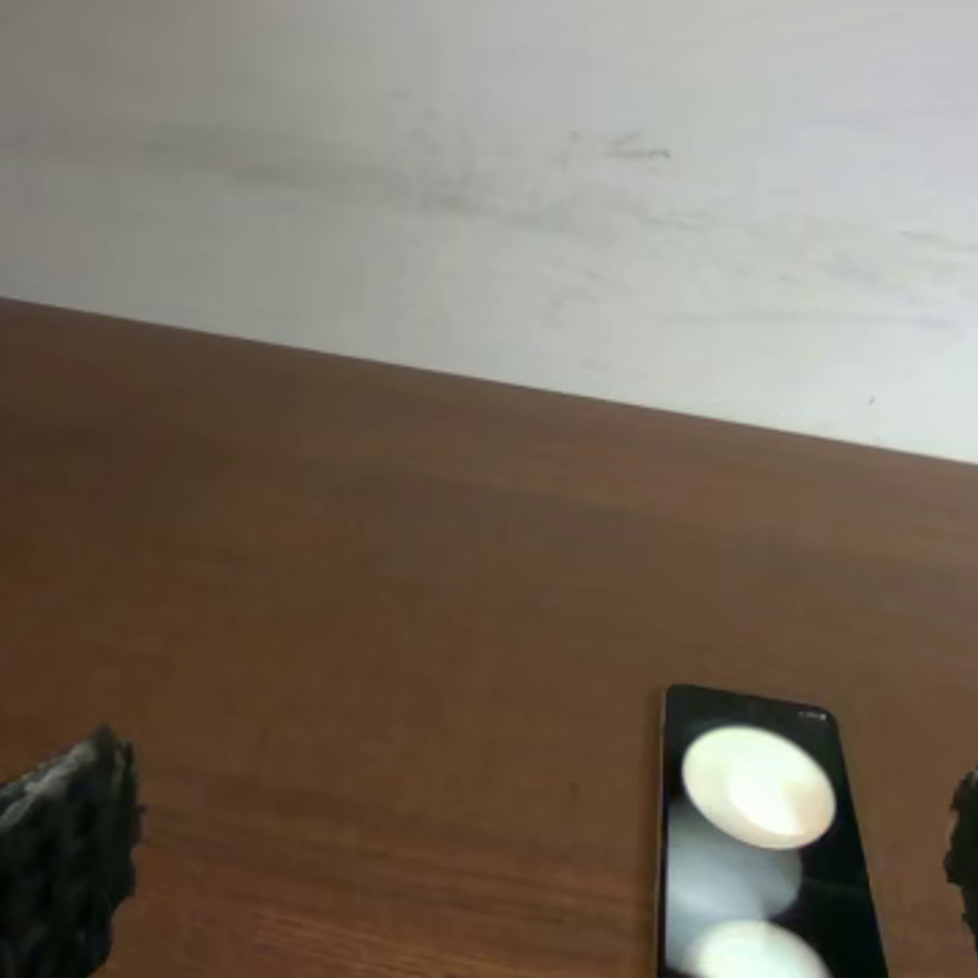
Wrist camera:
Can you tell how far the phone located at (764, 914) is from the camera? (in inches) Round it.
11
how much sideways and how much vertical for the gripper to target the phone
(in inches) Round it. Positive means right and down.
[3, 7]
